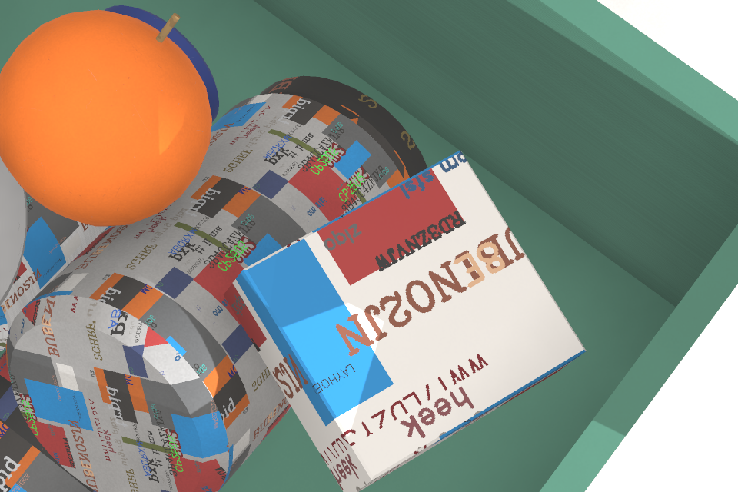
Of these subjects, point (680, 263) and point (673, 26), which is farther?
point (673, 26)

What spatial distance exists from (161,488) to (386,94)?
0.234m

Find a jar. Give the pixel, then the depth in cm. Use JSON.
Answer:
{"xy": [159, 314], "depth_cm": 75.9}

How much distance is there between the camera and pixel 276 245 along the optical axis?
79.5 centimetres

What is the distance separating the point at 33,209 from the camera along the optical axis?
84.5 cm

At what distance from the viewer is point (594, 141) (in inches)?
32.77

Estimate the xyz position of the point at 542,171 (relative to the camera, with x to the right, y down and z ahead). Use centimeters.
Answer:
(6.4, -2.7, 90.8)

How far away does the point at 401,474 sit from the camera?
3.057 feet

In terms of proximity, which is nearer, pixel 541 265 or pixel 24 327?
pixel 24 327

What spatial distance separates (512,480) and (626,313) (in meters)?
0.079

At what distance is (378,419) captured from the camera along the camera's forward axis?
2.439 ft

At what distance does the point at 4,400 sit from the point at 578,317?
0.224 m

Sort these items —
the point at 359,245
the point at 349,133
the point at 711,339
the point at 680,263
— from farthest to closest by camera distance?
the point at 711,339 → the point at 680,263 → the point at 349,133 → the point at 359,245

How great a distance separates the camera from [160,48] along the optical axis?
0.772 meters

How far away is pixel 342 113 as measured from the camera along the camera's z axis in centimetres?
84.7

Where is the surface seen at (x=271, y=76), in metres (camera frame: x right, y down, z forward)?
(-0.038, -0.067, 0.967)

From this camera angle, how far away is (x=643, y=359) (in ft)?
2.368

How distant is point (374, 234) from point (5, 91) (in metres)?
0.124
